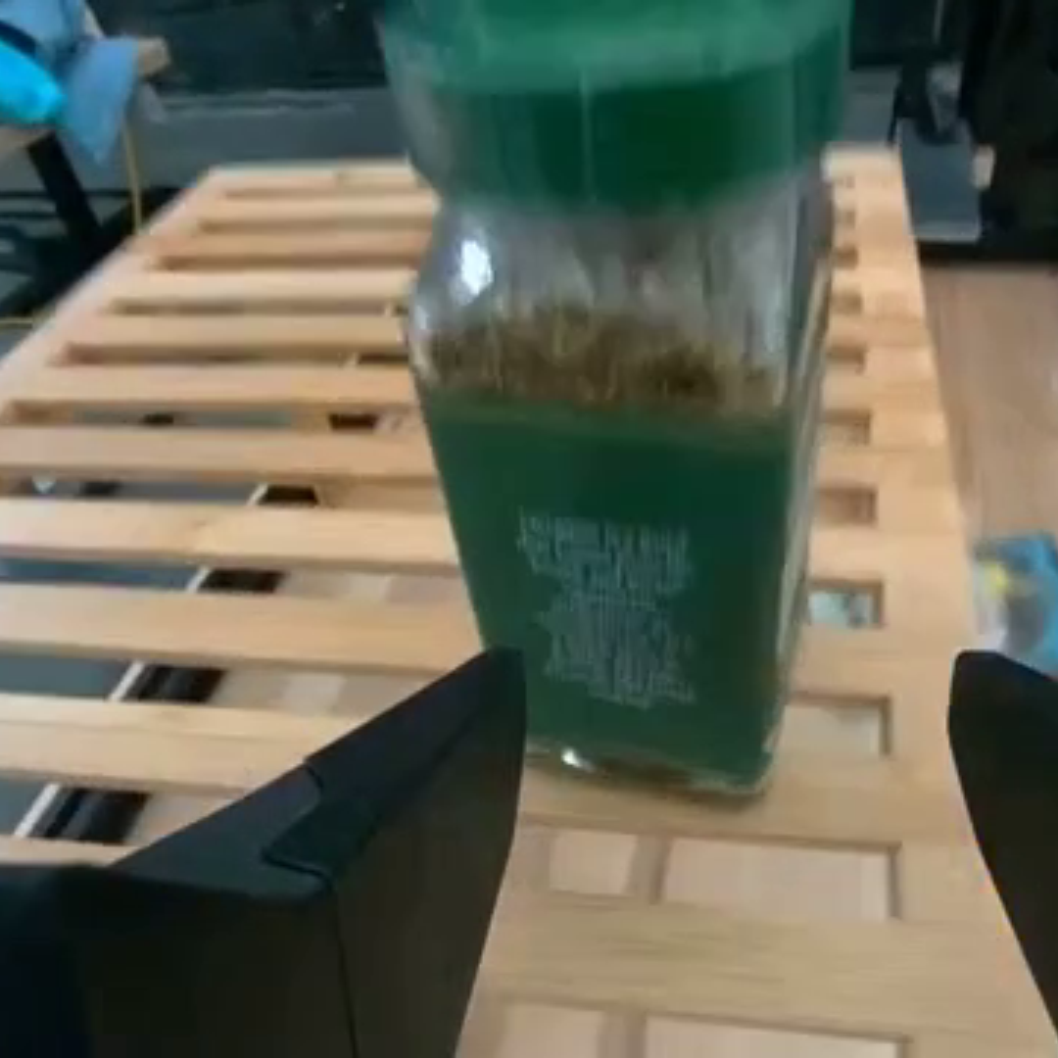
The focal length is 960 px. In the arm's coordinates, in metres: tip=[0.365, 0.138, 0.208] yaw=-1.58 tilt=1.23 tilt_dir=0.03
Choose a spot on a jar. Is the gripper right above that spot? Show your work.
Jar: pixel (615, 415)
Going straight down, the gripper lands at: (733, 909)
Gap right in the image ≈ -0.008 m
Gap up in the image ≈ 0.016 m
Image right, in the arm's axes = (cos(yaw), sin(yaw)) = (cos(-1.58), sin(-1.58)) = (-0.009, -1.000)
Image up, in the arm's axes = (-sin(yaw), cos(yaw)) = (1.000, -0.009)
Move = gap right × image right + gap up × image up = -0.008 × (-0.009, -1.000) + 0.016 × (1.000, -0.009) = (0.016, 0.008) m
New position = tip + move = (0.365, 0.138) + (0.016, 0.008) = (0.381, 0.146) m
Length of the move = √(0.016² + 0.008²) = 0.018 m
Lined up (within 0.02 m)? 0.018 < 0.02, so yes
